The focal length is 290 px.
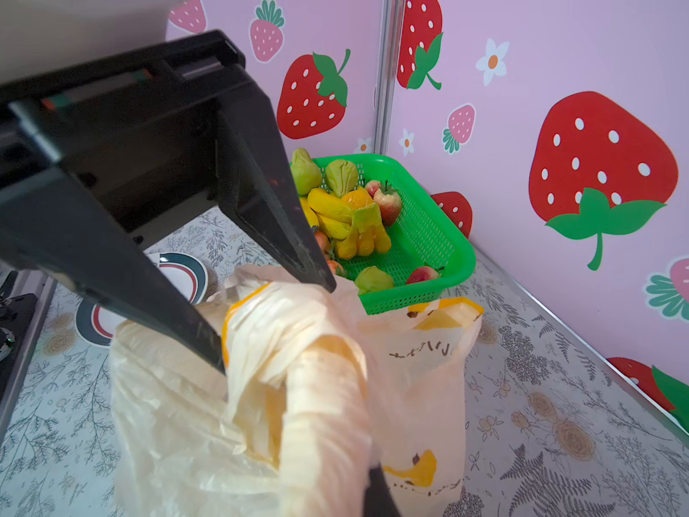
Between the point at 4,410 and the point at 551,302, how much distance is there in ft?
2.516

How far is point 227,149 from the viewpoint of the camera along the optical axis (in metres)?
0.113

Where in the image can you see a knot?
(293, 331)

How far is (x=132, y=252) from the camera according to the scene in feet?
0.265

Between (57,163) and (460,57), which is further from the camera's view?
(460,57)

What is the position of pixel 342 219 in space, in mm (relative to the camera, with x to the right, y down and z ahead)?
(-3, -61, 475)

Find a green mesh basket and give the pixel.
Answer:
[450, 233]

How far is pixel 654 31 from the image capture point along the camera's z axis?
306 millimetres

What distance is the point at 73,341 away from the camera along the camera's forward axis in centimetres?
41.1

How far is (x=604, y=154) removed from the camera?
373 mm

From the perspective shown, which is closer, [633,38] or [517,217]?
[633,38]

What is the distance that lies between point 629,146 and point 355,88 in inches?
21.53

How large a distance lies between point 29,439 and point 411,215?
58.9 centimetres

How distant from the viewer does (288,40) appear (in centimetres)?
58.5

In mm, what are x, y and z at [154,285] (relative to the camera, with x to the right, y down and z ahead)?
(-55, 7, 83)

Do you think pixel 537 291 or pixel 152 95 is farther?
pixel 537 291

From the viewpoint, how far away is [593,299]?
1.399ft

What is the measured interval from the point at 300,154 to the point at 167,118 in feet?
1.642

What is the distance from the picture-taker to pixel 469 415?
13.95 inches
